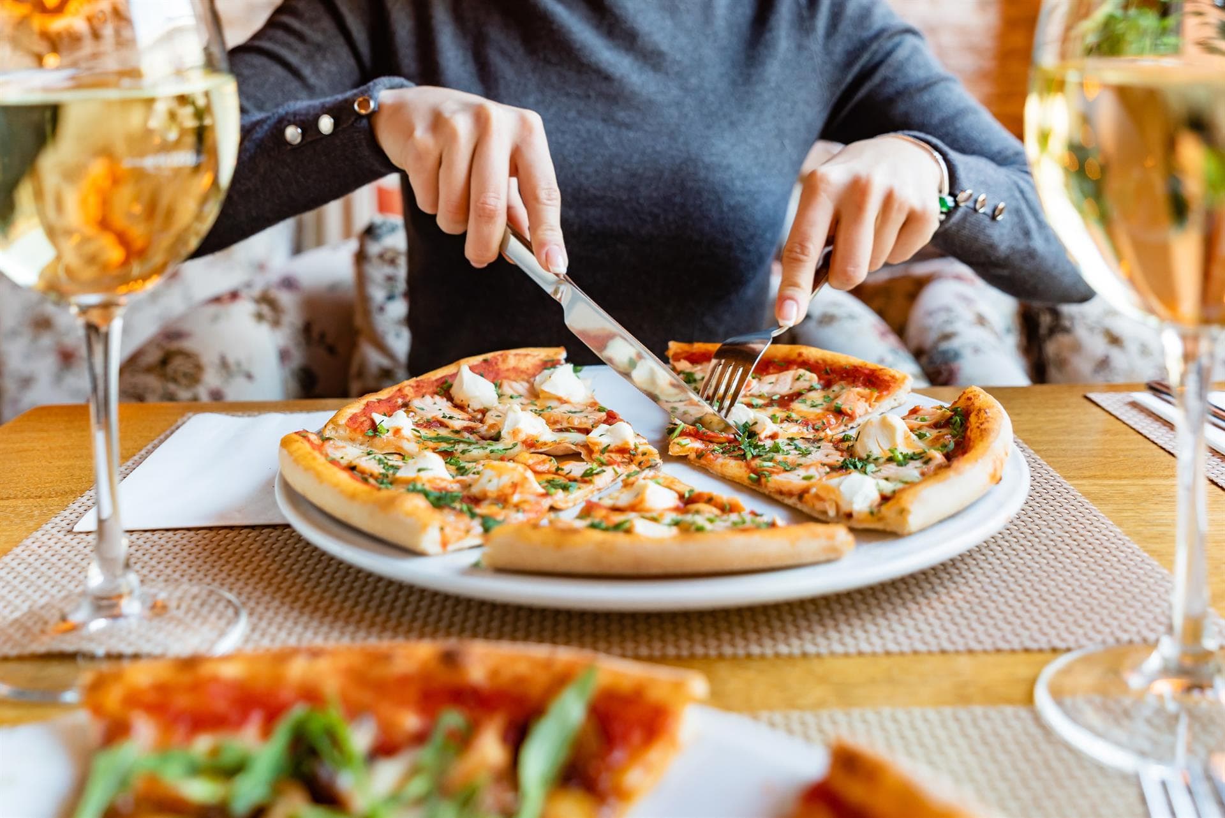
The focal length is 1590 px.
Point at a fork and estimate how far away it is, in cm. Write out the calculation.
Location: (748, 353)
Opposite edges: (705, 401), (832, 246)
Apparent size = sqrt((832 - 705)**2 + (401 - 246)**2) = 200 px
Physical size ~ 10.0 cm
Distance from the camera = focal length * physical size / apparent size = 1590 * 10.0 / 200 = 79.5 cm
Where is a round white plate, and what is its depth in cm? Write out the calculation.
Location: (669, 593)
Opposite edges: (314, 544), (1018, 507)
Apparent size = sqrt((1018 - 314)**2 + (544 - 507)**2) = 705 px
Physical size ~ 25.1 cm
Distance from the camera = focal length * physical size / apparent size = 1590 * 25.1 / 705 = 56.6 cm
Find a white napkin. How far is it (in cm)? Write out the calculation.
Location: (210, 475)
Opposite edges: (73, 529), (330, 416)
Apparent size = sqrt((330 - 73)**2 + (529 - 416)**2) = 281 px
Physical size ~ 12.4 cm
Distance from the camera = focal length * physical size / apparent size = 1590 * 12.4 / 281 = 70.2 cm
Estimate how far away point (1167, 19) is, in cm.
47.0
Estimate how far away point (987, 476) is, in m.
0.630
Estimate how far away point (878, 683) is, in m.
0.524
